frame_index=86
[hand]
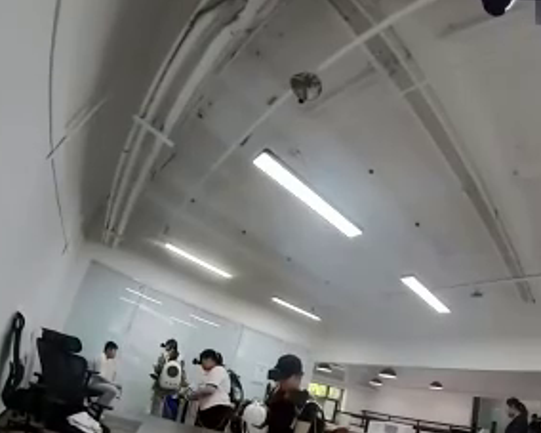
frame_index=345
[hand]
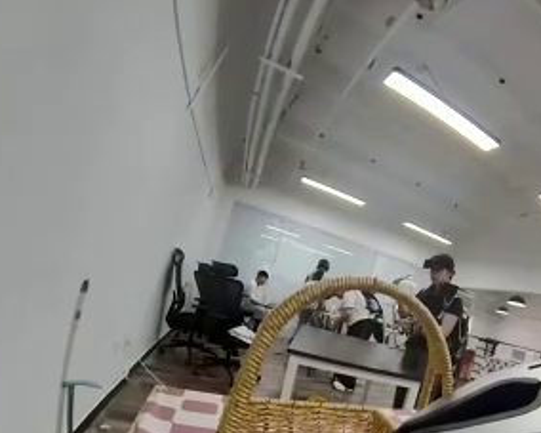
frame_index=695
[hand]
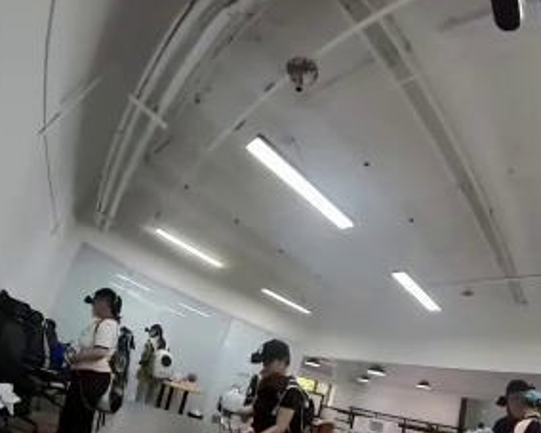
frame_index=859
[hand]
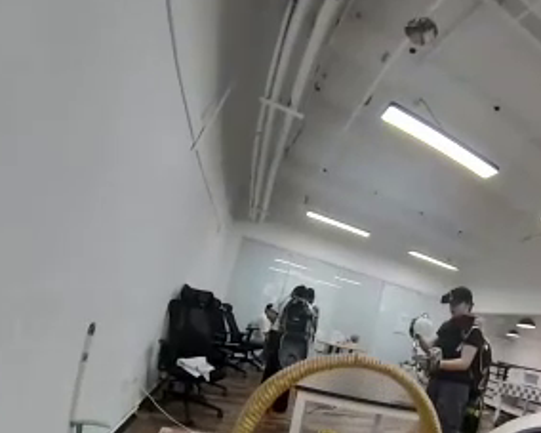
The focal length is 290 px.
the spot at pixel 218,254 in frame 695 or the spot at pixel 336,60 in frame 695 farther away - The spot at pixel 218,254 in frame 695
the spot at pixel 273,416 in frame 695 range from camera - 5.1 ft
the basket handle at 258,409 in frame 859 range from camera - 0.5 ft
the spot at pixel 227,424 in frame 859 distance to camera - 7.0 ft
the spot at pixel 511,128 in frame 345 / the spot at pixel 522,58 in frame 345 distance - 3.6 ft
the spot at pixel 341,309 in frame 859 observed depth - 16.3 ft
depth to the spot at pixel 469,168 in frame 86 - 7.0 ft
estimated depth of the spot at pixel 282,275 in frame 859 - 17.6 ft
